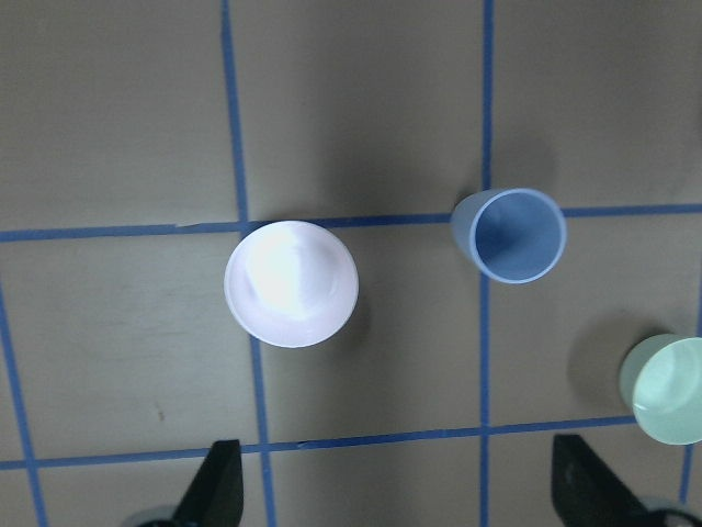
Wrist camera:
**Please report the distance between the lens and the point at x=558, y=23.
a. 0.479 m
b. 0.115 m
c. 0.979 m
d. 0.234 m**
a

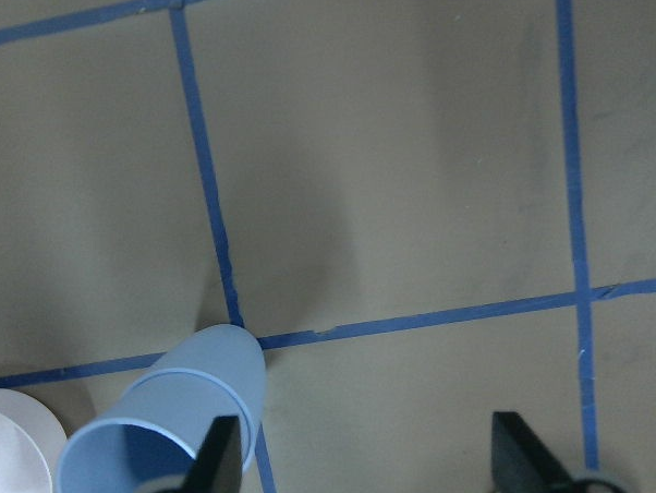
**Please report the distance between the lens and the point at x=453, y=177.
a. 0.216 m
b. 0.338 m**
b

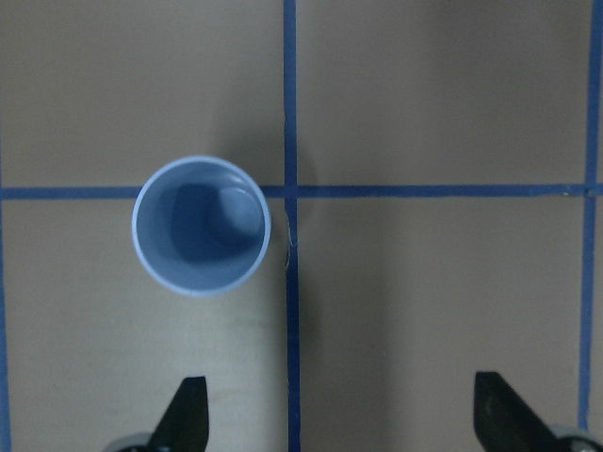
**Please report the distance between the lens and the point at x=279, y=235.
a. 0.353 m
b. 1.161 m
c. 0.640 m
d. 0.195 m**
a

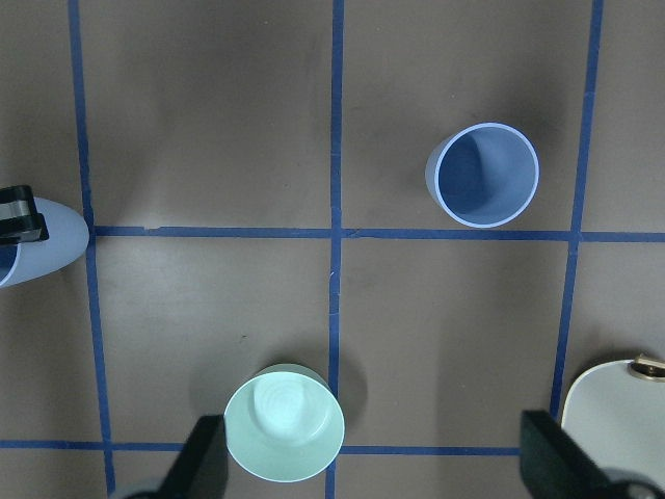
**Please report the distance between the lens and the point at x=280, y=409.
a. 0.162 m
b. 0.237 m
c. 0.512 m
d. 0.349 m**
c

